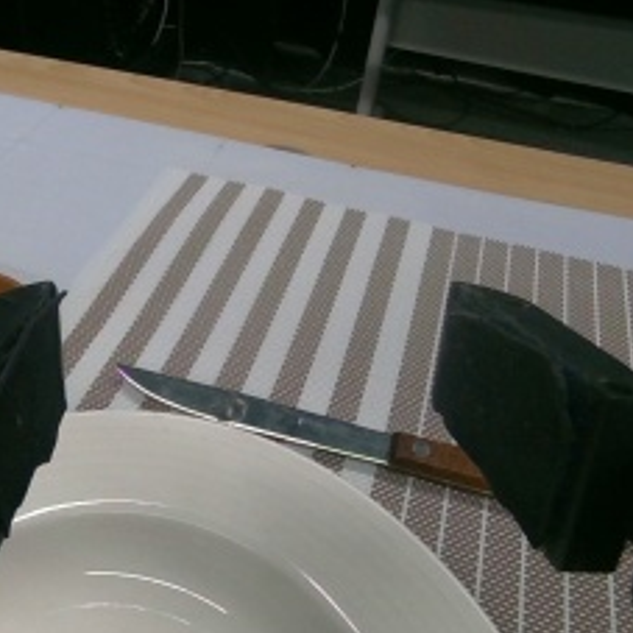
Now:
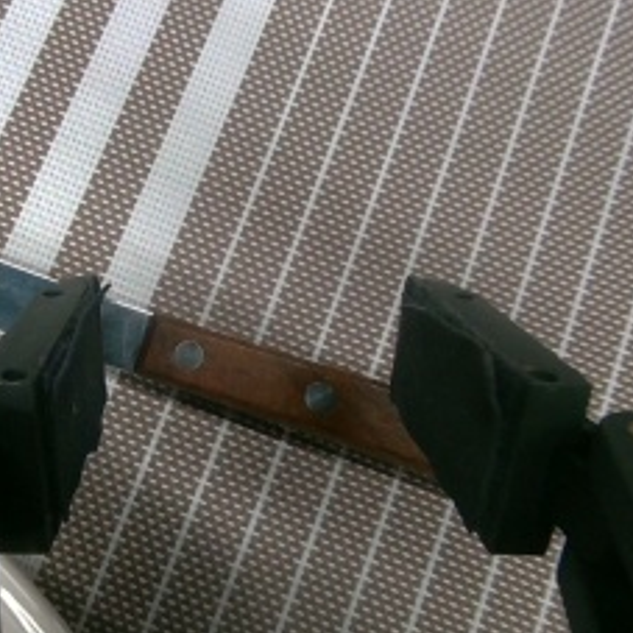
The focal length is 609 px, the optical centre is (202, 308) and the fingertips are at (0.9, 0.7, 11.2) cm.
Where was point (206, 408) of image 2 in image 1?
[434, 485]
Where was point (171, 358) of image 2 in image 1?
[411, 450]
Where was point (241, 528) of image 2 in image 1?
[473, 565]
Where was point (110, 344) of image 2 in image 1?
[370, 448]
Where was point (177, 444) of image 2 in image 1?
[419, 512]
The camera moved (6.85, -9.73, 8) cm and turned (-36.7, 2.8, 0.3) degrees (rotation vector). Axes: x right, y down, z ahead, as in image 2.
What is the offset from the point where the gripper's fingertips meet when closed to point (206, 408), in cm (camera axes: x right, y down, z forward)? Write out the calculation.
Same point in image 1: (434, 485)
Lens distortion: small
Without the rotation = (434, 485) rotated by (36.7, -2.8, -0.3) degrees = (405, 80)
Parallax in y = 80 − 408 = -328 px
Pixels from centre = 80 − 308 = -228 px
Depth = (focal length × move down − pixels from centre × move ahead) ÷ parallax = (609 × (-9.73) − (-228) × 8) ÷ (-328) = (-5925.57 − (-1824)) ÷ (-328) = -4101.57 ÷ (-328) = 12.5 cm
Right of the camera = (x − centre x) × depth ÷ focal length = (206 − 202) × 12.5 ÷ 609 = 0.1 cm
Down from the camera = (y − centre y) × depth ÷ focal length = (408 − 308) × 12.5 ÷ 609 = 2.1 cm
From the fingertips = (right, down, depth) − fingertips = (0.1, 2.1, 12.5) − (0.9, 0.7, 11.2) = (-0.8, 1.4, 1.3) cm
Would the fingertips close on that exact spot? maybe
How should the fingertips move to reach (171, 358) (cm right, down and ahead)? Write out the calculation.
Same point in image 1: (411, 450)
Lens distortion: small
Without the rotation = (411, 450) rotated by (36.7, -2.8, -0.3) degrees = (389, 42)
Parallax in y = 42 − 358 = -316 px
Pixels from centre = 42 − 308 = -266 px
Depth = (focal length × move down − pixels from centre × move ahead) ÷ parallax = (609 × (-9.73) − (-266) × 8) ÷ (-316) = (-5925.57 − (-2128)) ÷ (-316) = -3797.57 ÷ (-316) = 12.0 cm
Right of the camera = (x − centre x) × depth ÷ focal length = (171 − 202) × 12.0 ÷ 609 = -0.6 cm
Down from the camera = (y − centre y) × depth ÷ focal length = (358 − 308) × 12.0 ÷ 609 = 1.0 cm
From the fingertips = (right, down, depth) − fingertips = (-0.6, 1.0, 12.0) − (0.9, 0.7, 11.2) = (-1.5, 0.3, 0.8) cm
Would the fingertips close on that exact spot? maybe
